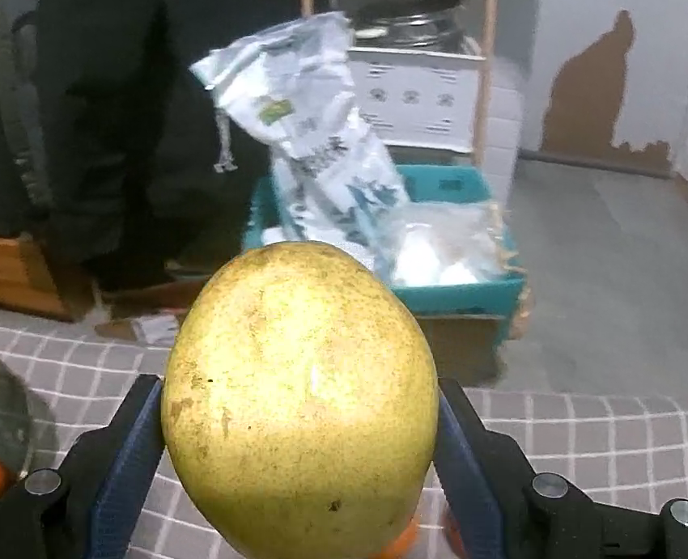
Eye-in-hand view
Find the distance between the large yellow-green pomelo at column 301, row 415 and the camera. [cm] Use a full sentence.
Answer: Along the camera's viewing axis, the large yellow-green pomelo at column 301, row 415 is 8.9 centimetres out.
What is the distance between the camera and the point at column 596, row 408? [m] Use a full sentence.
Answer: The camera sees the point at column 596, row 408 at a depth of 0.410 metres.
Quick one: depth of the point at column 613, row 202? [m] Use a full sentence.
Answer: Seen from the camera, the point at column 613, row 202 lies at a depth of 1.469 metres.
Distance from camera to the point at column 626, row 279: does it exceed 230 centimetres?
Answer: no
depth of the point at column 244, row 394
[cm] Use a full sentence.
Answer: The camera is separated from the point at column 244, row 394 by 9.1 centimetres.
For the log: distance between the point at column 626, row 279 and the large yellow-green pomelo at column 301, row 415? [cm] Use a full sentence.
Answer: The estimated distance from the large yellow-green pomelo at column 301, row 415 to the point at column 626, row 279 is 132.3 centimetres.
